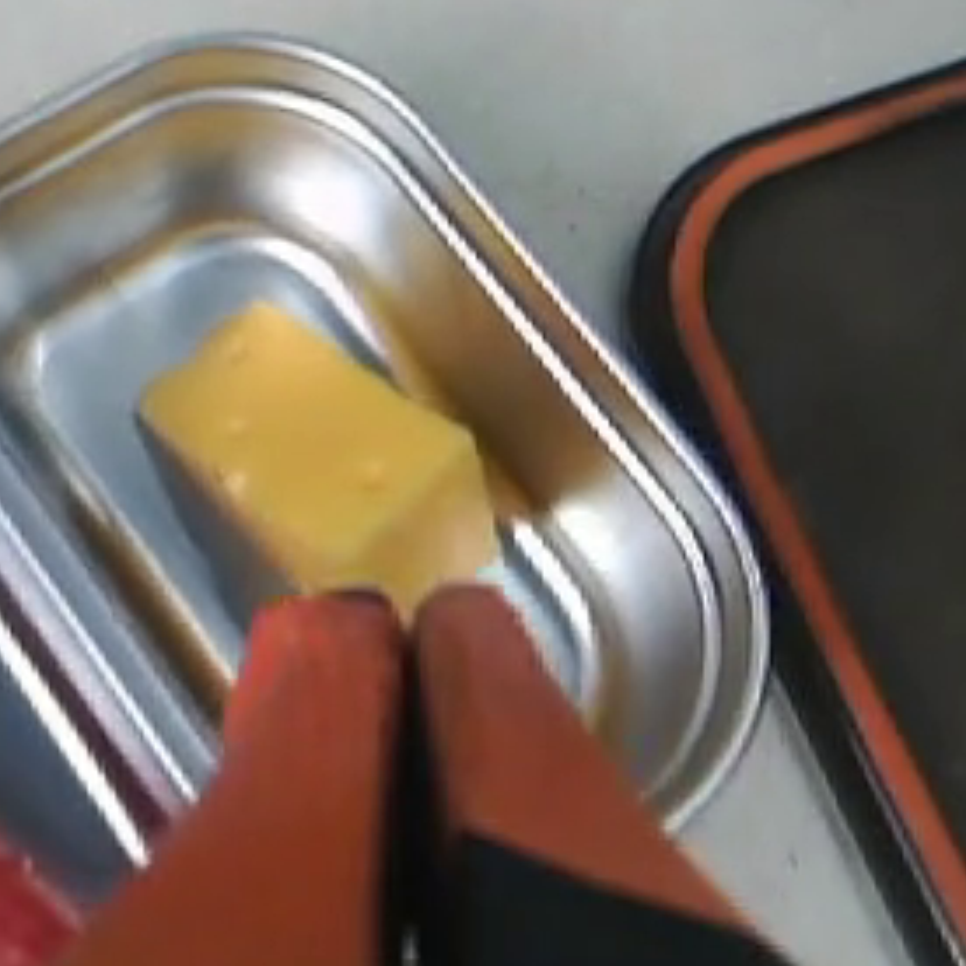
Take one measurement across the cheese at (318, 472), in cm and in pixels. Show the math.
True size ≈ 3.4 cm
Edge pixels: (250, 538), (400, 396)
Size in pixels = √((400 − 250)² + (538 − 396)²) = 207 px
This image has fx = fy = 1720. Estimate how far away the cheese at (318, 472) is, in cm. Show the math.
Distance = focal length × true size ÷ size in pixels = 1720 × 3.4 ÷ 207 = 28.3 cm
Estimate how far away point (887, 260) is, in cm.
33.9
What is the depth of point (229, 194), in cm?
31.5
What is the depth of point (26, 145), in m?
0.274
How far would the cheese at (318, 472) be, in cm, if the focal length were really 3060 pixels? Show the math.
Distance = focal length × true size ÷ size in pixels = 3060 × 3.4 ÷ 207 = 50.3 cm
